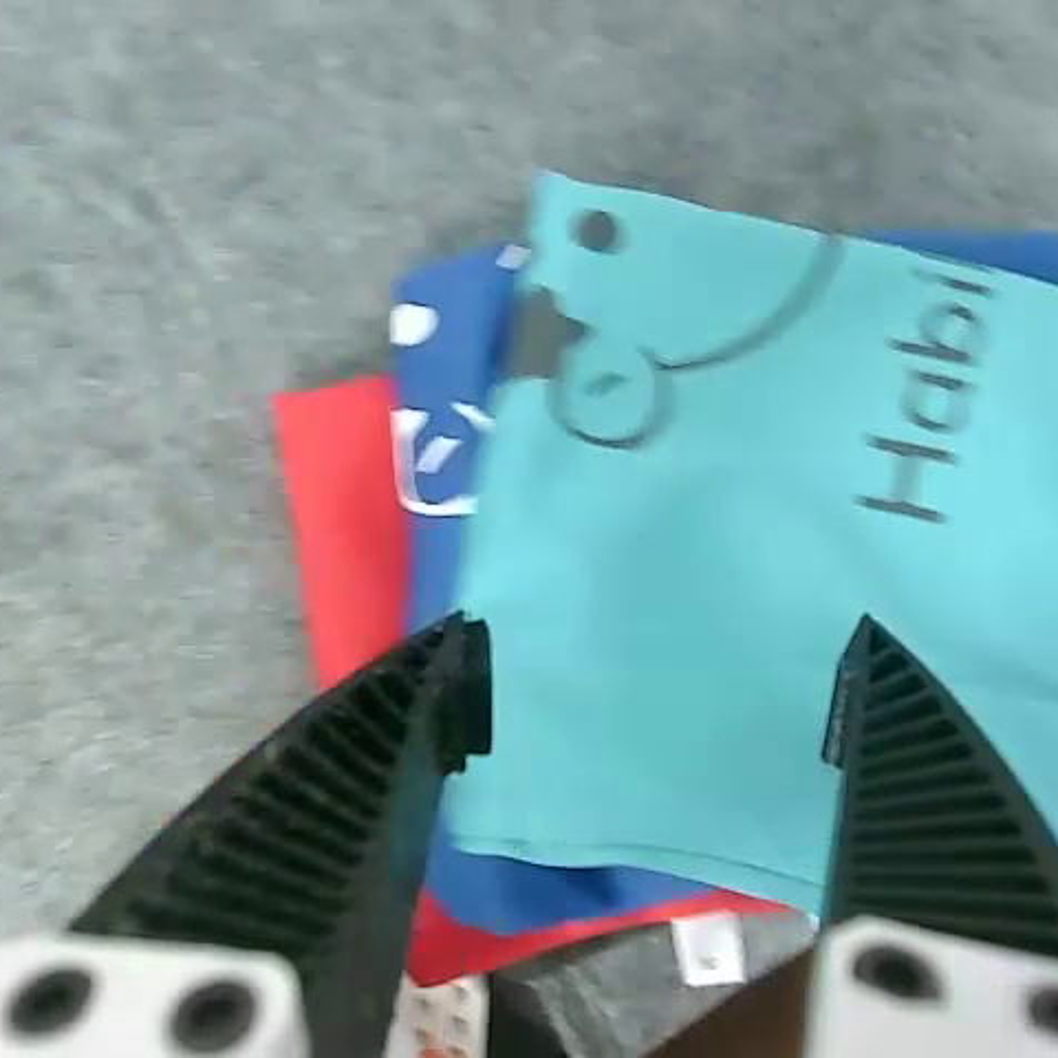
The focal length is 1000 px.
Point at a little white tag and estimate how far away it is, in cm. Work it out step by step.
Position in the image: (706, 937)
Opposite edges: (703, 914), (715, 984)
Apparent size = √((715 - 703)² + (984 - 914)²) = 71 px
True size ≈ 1.7 cm
Depth = focal length · true size / apparent size = 1000 · 1.7 / 71 = 23.9 cm
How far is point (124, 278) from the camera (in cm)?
24.8
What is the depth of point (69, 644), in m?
0.259
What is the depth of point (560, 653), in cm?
20.4
